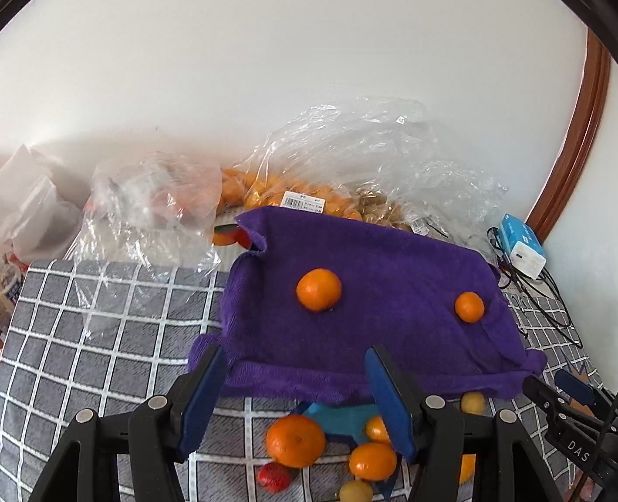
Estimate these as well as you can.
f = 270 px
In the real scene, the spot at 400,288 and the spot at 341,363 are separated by 0.130 m, point to point.
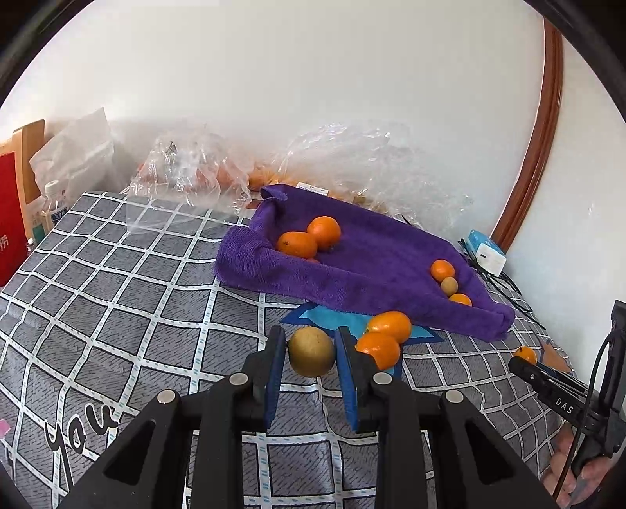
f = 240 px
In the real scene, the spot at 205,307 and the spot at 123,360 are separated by 0.078 m, point to point.
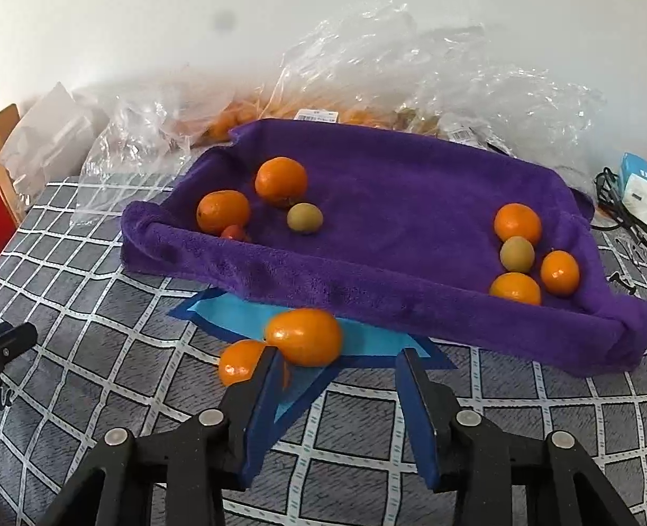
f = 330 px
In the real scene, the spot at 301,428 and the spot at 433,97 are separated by 0.382 m, point to point.
